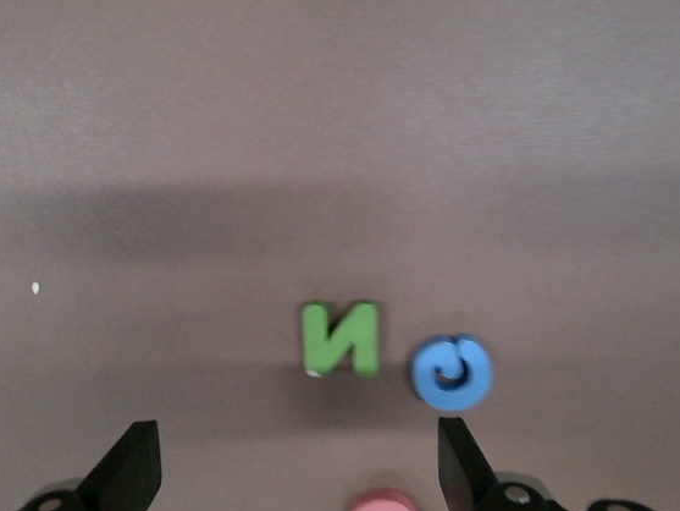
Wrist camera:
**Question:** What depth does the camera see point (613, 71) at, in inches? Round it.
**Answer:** 7 in

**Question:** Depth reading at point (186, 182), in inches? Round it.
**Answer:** 7 in

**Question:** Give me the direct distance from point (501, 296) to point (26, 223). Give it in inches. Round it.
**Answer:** 8 in

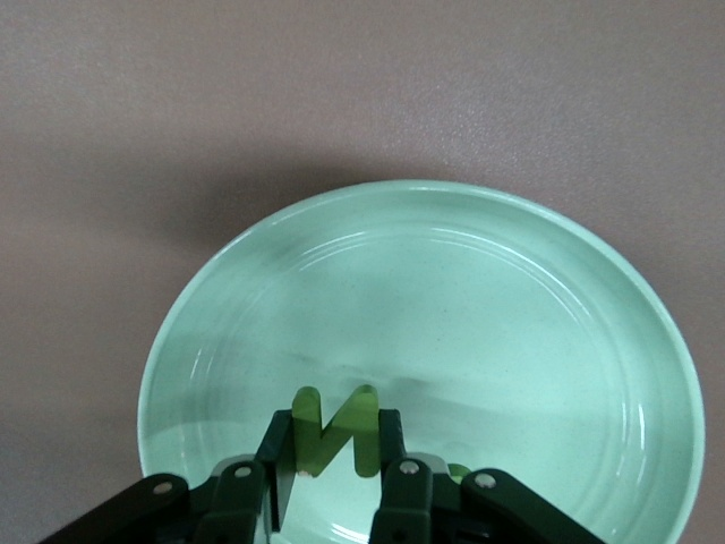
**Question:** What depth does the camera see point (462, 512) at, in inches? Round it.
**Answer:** 4 in

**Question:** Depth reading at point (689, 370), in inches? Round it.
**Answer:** 6 in

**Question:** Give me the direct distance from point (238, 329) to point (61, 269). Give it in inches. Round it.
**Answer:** 3 in

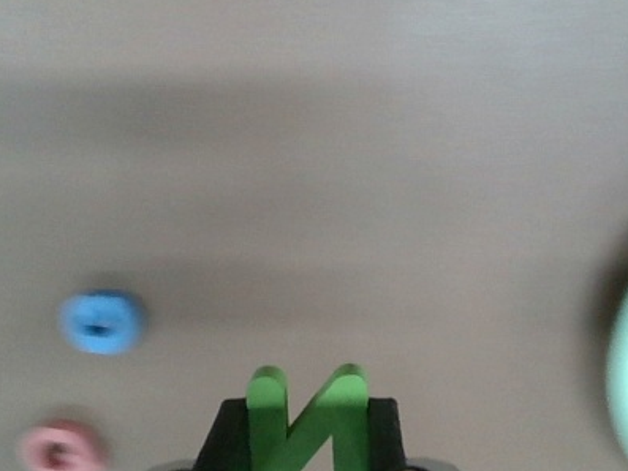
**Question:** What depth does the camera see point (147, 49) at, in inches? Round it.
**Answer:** 11 in

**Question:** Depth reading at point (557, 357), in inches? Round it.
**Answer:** 12 in

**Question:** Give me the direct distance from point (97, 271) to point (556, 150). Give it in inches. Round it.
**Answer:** 9 in

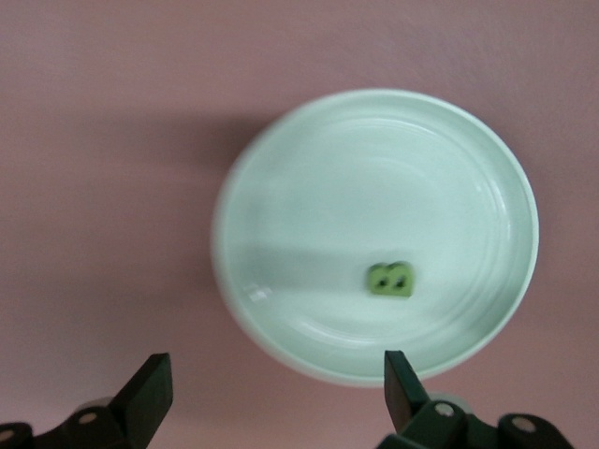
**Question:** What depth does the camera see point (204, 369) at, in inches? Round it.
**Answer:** 12 in

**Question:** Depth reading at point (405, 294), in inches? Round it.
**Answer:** 10 in

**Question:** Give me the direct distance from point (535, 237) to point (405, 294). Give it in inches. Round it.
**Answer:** 3 in

